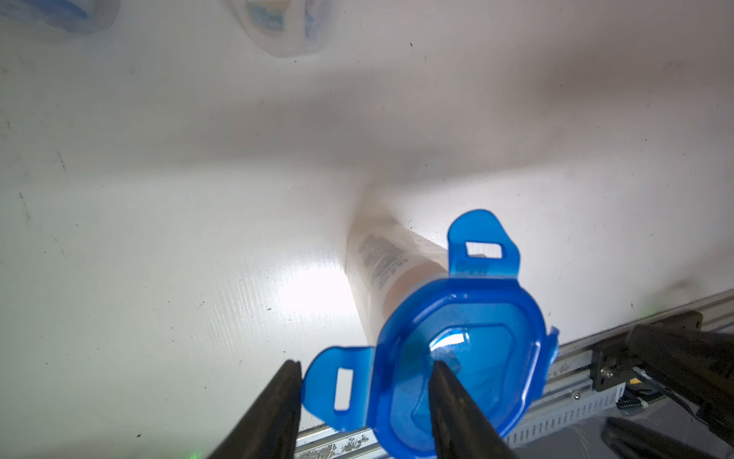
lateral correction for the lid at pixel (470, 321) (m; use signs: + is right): +0.040
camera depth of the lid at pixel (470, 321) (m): 0.097
